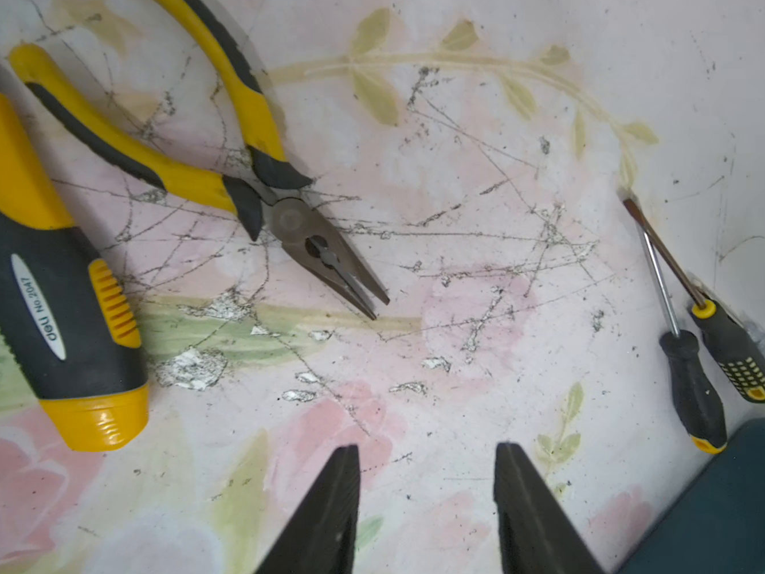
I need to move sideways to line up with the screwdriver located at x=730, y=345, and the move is 8.1 in right.
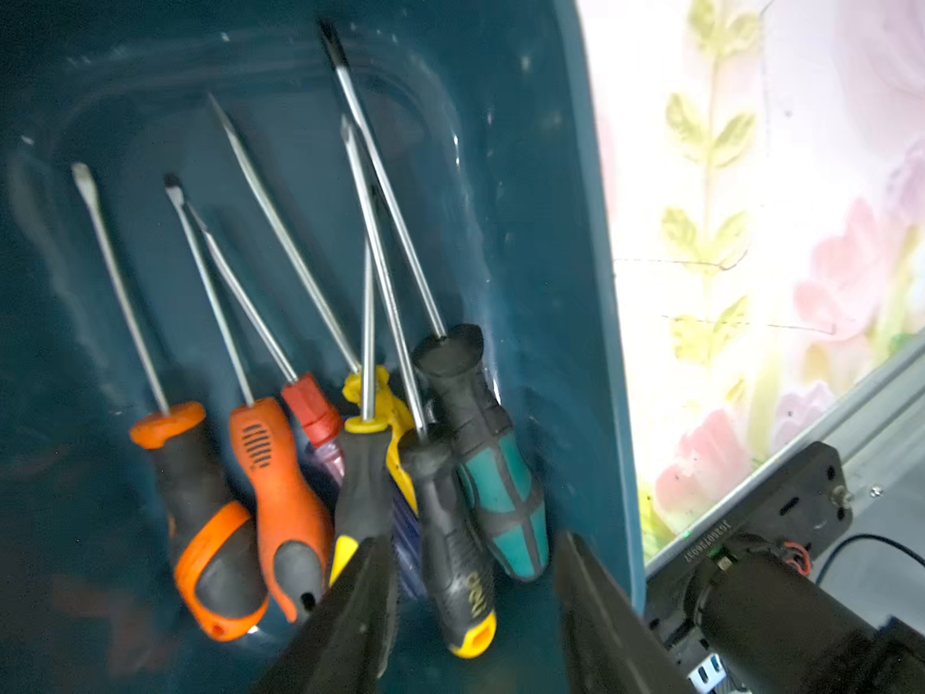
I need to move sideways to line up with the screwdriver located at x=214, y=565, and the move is 3.4 in left.
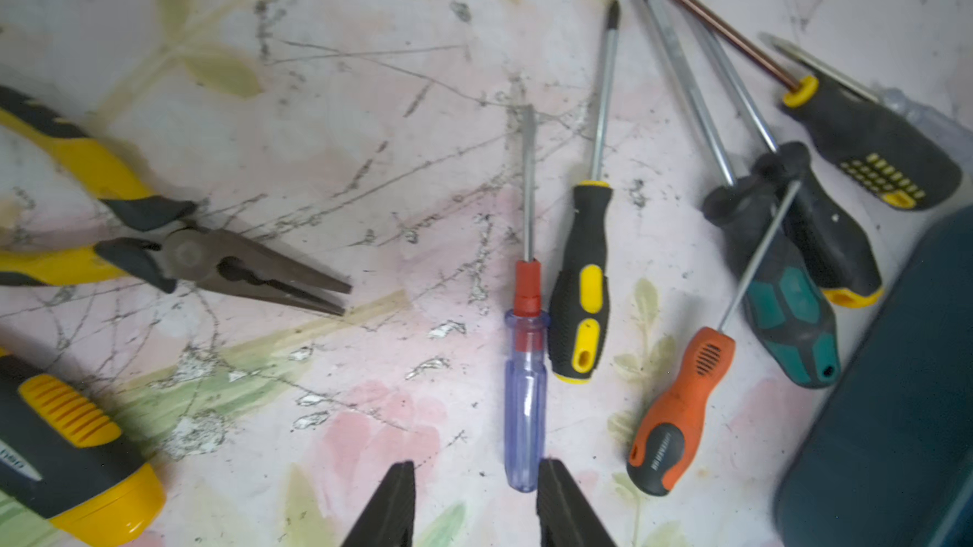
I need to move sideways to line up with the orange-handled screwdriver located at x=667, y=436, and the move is 3.6 in right.
